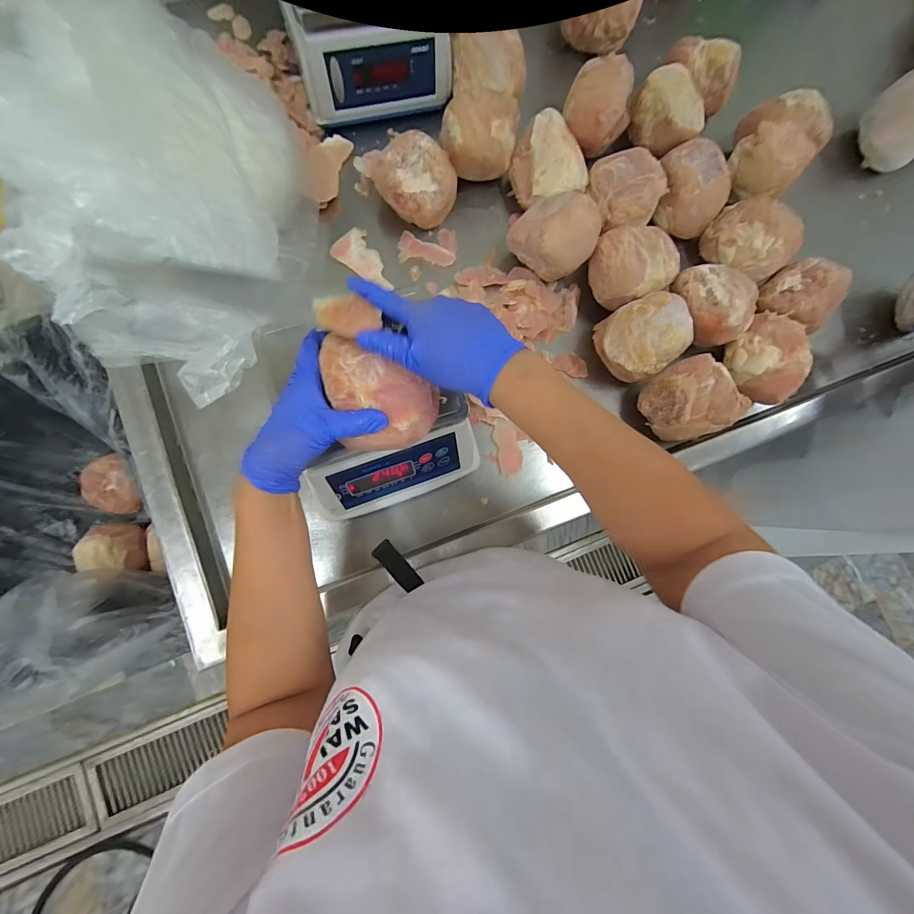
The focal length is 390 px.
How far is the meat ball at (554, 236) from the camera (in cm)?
59.6
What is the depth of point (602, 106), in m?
0.595
